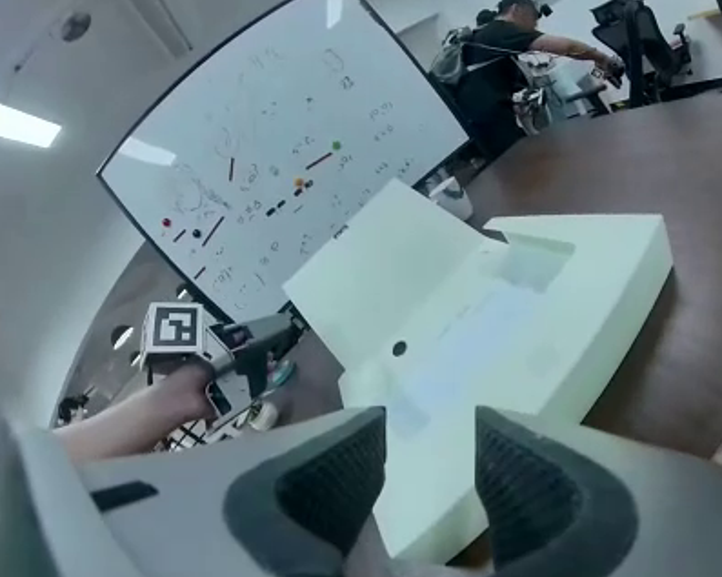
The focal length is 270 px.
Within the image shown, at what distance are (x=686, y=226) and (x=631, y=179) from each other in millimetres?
146

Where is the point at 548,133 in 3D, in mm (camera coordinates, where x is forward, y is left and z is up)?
(599, -522, 457)

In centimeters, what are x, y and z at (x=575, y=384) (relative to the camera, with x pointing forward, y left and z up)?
(13.8, -13.5, -6.6)

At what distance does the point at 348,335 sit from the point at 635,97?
63.55 inches

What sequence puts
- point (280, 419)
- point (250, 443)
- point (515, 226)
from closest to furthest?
point (250, 443), point (515, 226), point (280, 419)

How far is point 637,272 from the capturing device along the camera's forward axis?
13.2cm

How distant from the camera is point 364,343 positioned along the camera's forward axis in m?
0.447

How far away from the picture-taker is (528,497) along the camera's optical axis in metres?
0.063

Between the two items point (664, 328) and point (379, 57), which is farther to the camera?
point (379, 57)

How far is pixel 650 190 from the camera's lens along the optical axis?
0.668 feet

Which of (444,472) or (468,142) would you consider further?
(468,142)

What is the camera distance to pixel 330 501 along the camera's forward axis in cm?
7.7

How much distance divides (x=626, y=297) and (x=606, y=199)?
231 millimetres

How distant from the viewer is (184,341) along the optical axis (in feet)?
1.022

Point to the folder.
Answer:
[448,304]

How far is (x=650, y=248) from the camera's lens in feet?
0.434

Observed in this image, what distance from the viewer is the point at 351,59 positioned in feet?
2.775

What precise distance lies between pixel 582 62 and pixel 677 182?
3.106 m

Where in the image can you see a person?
(513, 53)
